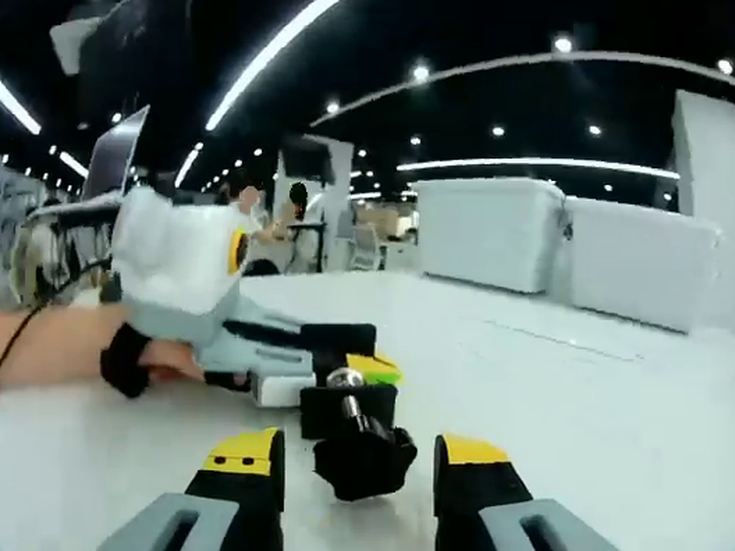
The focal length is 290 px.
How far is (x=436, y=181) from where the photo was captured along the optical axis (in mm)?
786

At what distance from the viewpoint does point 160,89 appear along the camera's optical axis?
2.551 metres

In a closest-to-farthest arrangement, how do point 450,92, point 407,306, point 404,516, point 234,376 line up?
1. point 404,516
2. point 234,376
3. point 407,306
4. point 450,92

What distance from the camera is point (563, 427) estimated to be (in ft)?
0.479

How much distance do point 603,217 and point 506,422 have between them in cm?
55.0

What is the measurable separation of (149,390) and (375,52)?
3.563 metres

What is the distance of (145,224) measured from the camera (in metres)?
0.107

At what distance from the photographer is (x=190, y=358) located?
14.0 cm

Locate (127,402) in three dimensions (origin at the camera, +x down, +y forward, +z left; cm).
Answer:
(8.4, 13.5, 16.4)

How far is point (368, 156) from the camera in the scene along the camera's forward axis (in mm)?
4961

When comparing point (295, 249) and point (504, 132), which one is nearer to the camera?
point (295, 249)

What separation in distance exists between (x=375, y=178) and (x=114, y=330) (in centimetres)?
517.1

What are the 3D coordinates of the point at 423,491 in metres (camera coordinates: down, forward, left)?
(0.100, 0.108, -0.027)

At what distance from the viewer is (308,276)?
27.71 inches

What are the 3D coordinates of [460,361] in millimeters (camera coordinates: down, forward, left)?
(82, 265, -90)

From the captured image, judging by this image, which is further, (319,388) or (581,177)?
(581,177)

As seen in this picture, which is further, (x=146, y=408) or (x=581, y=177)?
(x=581, y=177)

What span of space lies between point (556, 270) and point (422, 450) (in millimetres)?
760

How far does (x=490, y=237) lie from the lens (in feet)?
2.278

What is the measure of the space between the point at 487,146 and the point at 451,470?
206.62 inches

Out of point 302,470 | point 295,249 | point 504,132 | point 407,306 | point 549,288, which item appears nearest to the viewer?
point 302,470

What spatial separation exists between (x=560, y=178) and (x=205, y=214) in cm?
573.4

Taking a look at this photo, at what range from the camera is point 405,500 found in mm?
103
